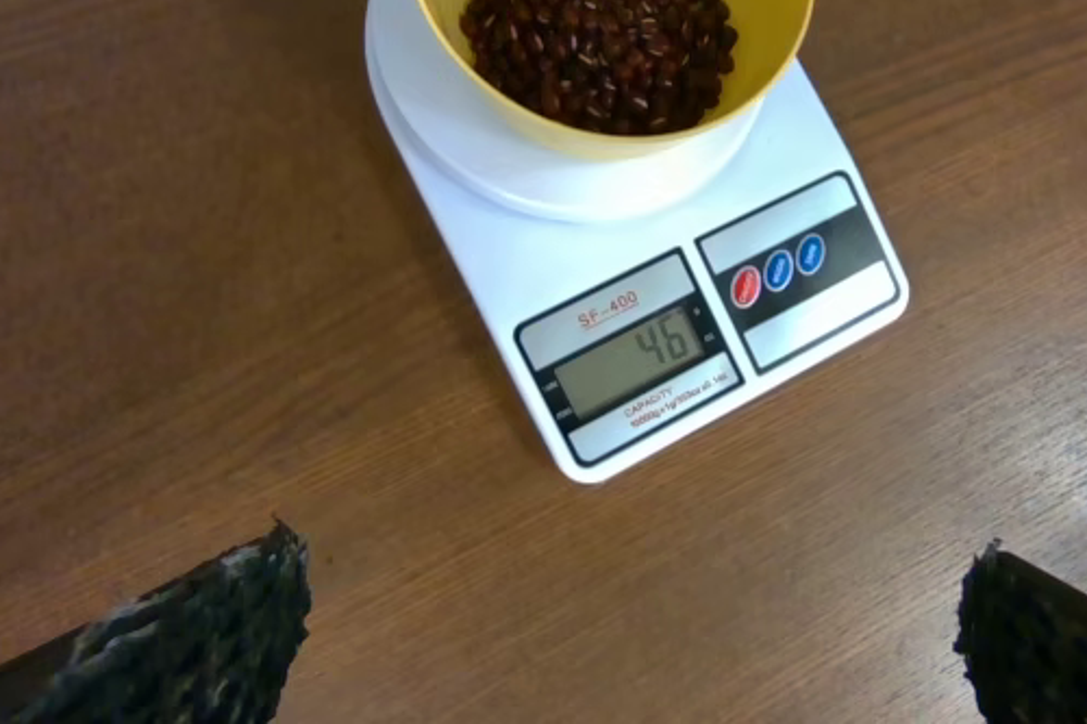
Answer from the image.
Q1. If the robot turns its camera a little to the left, does the pale-yellow bowl at column 764, row 53 move toward the middle of the view?
A1. No.

Q2. Which way, right or left, should you tell someone standing in front of the camera and facing it to turn so the pale-yellow bowl at column 764, row 53 is straight ahead?
A2. Left.

